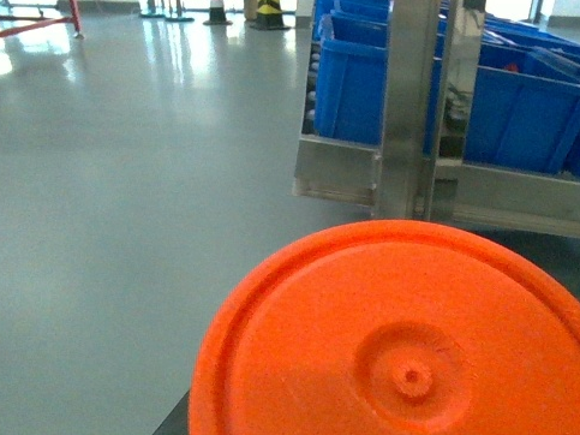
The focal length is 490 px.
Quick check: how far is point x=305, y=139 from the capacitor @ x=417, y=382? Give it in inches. approx. 29.4 in
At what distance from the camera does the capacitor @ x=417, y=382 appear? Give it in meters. approx. 0.068 m
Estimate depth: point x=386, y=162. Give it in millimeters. approx. 738 mm
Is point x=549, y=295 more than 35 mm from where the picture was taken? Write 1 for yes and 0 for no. 1
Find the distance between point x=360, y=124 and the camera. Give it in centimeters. approx. 81.5 cm
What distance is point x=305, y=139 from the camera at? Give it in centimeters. approx. 80.0 cm
